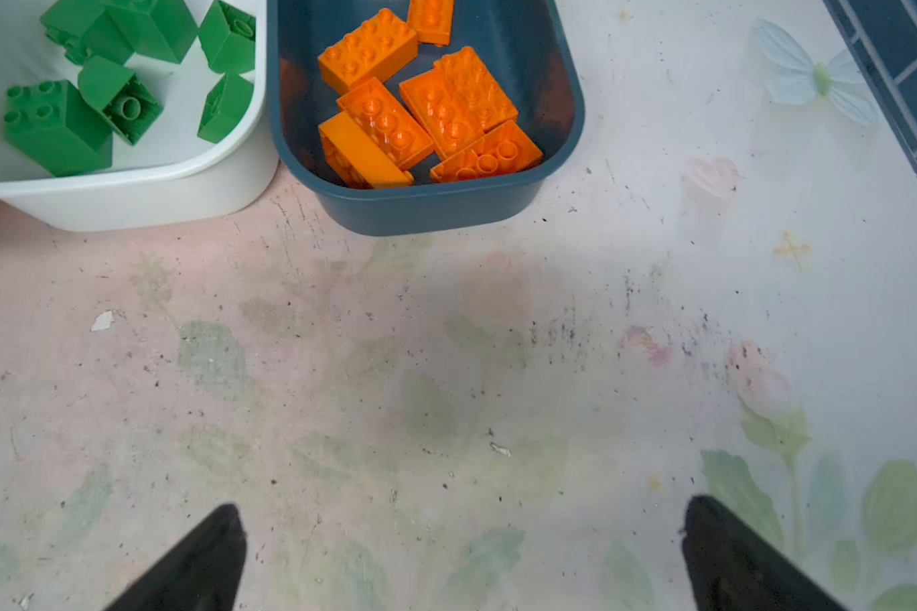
Suppose the green brick at x=57, y=130 leans over sideways onto the orange brick at x=378, y=49. Which side of the green brick at x=57, y=130 should be propped, right or left, camera's view?
Answer:
Right.
Which side of the orange brick at x=378, y=49, right or left, should a spoon go if it must sit between the orange brick at x=378, y=49 and the green brick at x=57, y=130 in the picture?
Answer:
Left.
